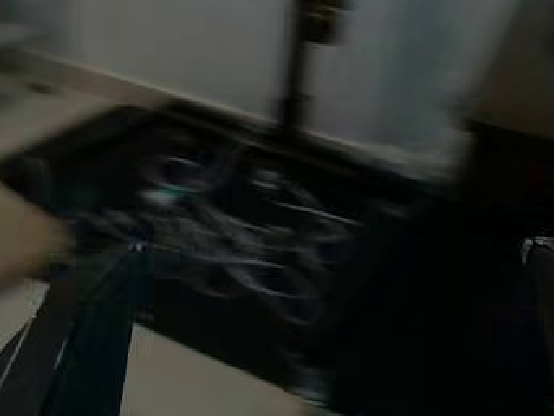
The distance between the lens and the spot at x=86, y=358 is 82 mm.
The estimated distance from the spot at x=69, y=283 to the spot at x=109, y=286 is 5 mm.
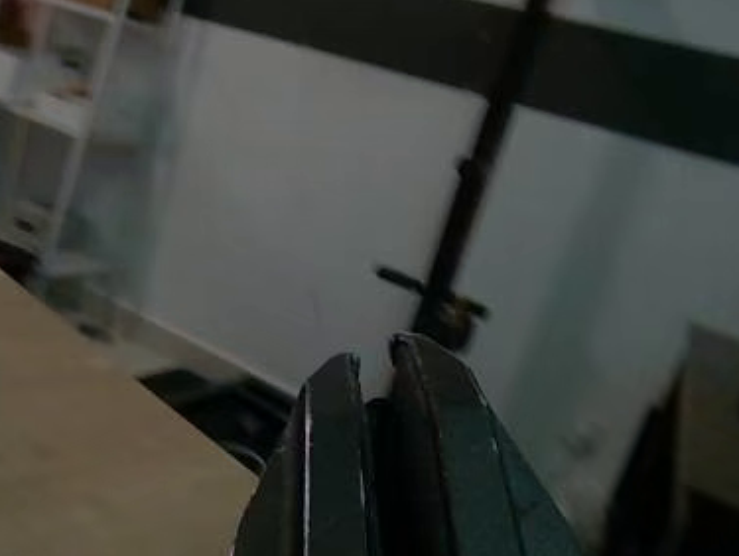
The distance between the lens and the spot at x=450, y=497 is 72 mm.
The estimated distance from the spot at x=138, y=521 to the spot at x=450, y=497 is 362 mm.
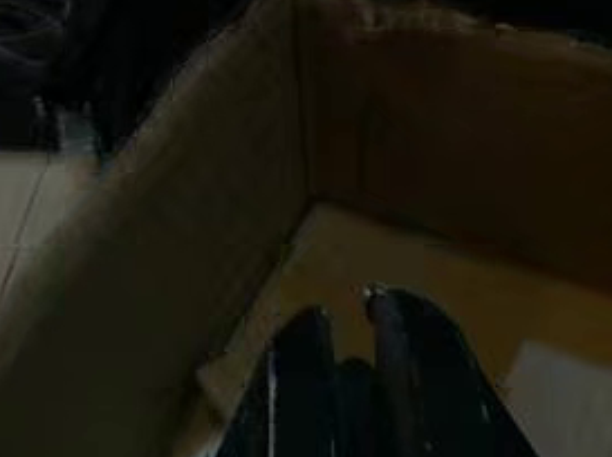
The distance between the lens and the spot at x=400, y=332 is 90 mm.
The estimated distance from the spot at x=568, y=368 to the spot at x=61, y=184 is 887 mm.
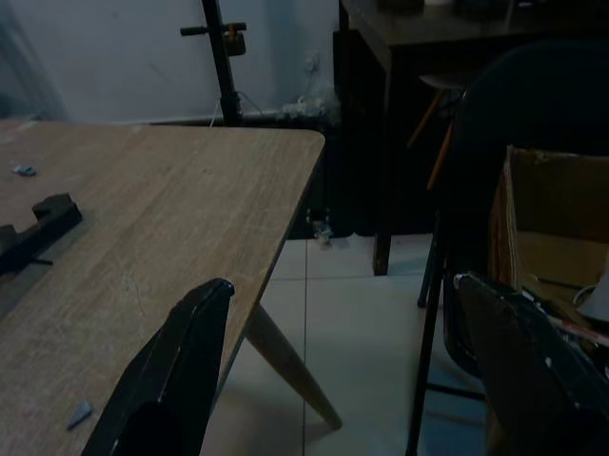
The distance between the lens and the spot at x=37, y=302 is 310 mm.
The estimated distance from the spot at x=102, y=222 to the spot at x=68, y=142 is 223 mm.
